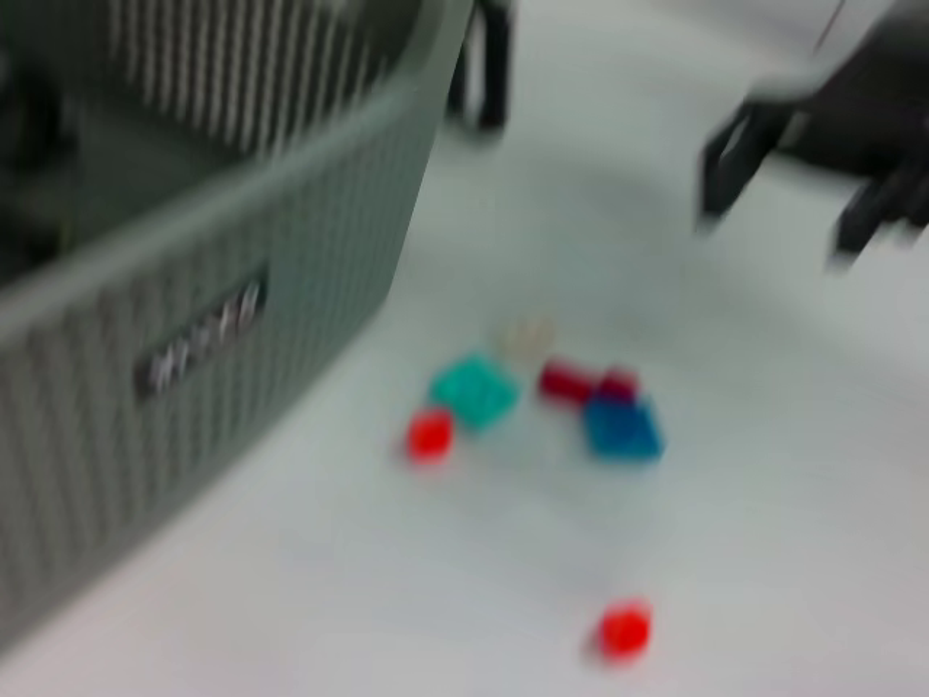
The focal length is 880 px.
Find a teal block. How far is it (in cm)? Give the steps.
Pixel: (475, 388)
Opposite edges: (450, 367), (499, 417)
Apparent size = √((499 − 450)² + (417 − 367)²) = 70 px
True size ≈ 3.4 cm
Depth = focal length × true size / apparent size = 880 × 3.4 / 70 = 42.7 cm
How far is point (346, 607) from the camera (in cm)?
32.7
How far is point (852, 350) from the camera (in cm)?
51.2
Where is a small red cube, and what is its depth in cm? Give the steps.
Pixel: (430, 434)
Opposite edges: (430, 410), (430, 459)
Apparent size = 459 − 410 = 49 px
True size ≈ 2.1 cm
Depth = focal length × true size / apparent size = 880 × 2.1 / 49 = 37.7 cm
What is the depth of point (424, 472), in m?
0.379
